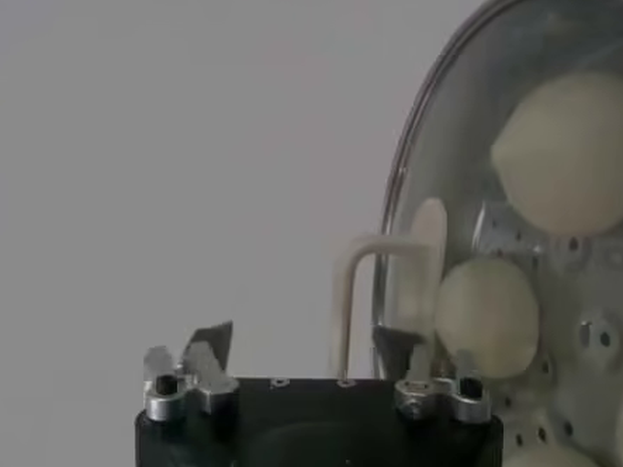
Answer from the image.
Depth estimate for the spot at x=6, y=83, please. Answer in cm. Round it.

Somewhere near 42 centimeters.

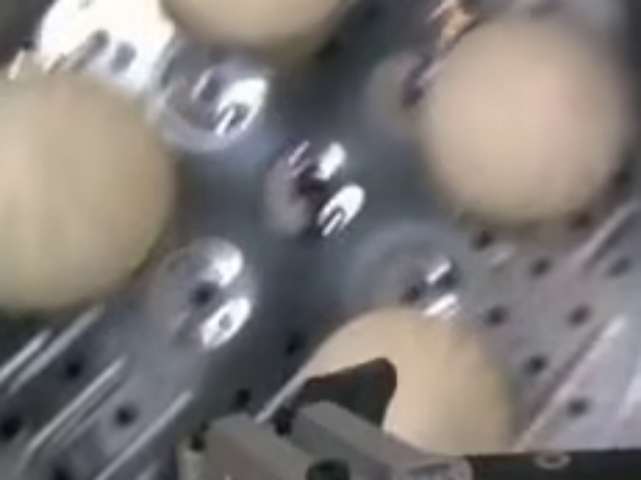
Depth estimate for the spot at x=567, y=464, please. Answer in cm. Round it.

Somewhere near 16 centimeters.

